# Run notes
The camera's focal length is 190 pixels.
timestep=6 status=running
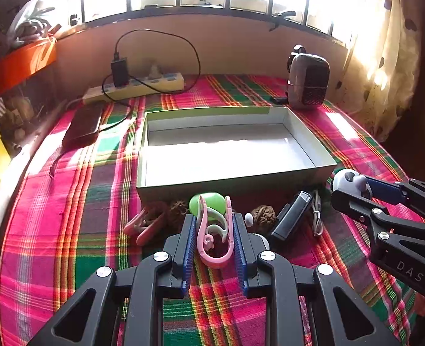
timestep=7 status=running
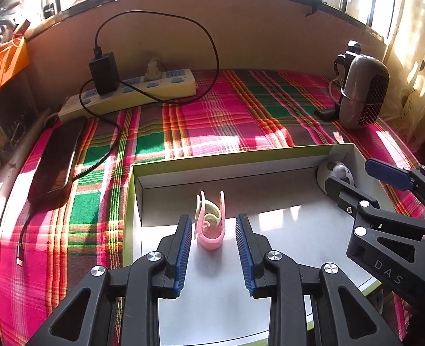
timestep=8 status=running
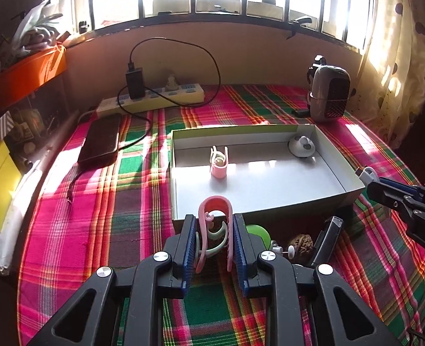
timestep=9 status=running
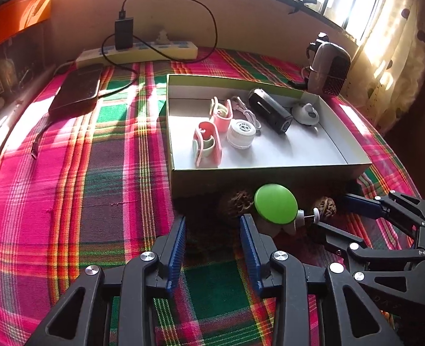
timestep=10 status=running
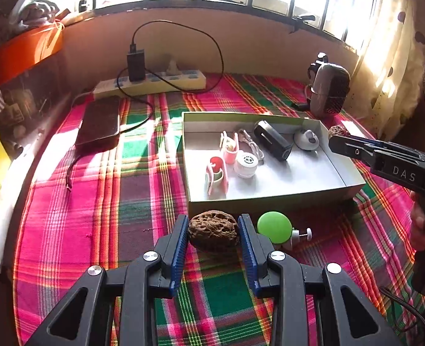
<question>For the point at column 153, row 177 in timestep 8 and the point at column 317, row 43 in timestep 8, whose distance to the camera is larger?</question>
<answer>Comparing the point at column 153, row 177 in timestep 8 with the point at column 317, row 43 in timestep 8, the object at greater depth is the point at column 317, row 43 in timestep 8.</answer>
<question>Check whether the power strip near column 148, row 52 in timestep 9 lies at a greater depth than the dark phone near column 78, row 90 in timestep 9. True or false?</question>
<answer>true</answer>
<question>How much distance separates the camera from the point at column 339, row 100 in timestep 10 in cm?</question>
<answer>The camera is separated from the point at column 339, row 100 in timestep 10 by 35.5 cm.</answer>
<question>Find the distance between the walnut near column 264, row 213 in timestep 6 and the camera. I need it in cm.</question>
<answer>From the lens, the walnut near column 264, row 213 in timestep 6 is about 16.9 cm away.</answer>
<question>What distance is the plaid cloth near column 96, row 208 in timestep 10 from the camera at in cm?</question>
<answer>In camera coordinates, the plaid cloth near column 96, row 208 in timestep 10 has a depth of 18.0 cm.</answer>
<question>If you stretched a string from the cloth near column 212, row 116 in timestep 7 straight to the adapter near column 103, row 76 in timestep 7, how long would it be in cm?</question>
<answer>Taking depth into account, the cloth near column 212, row 116 in timestep 7 and the adapter near column 103, row 76 in timestep 7 are 19.9 cm apart.</answer>
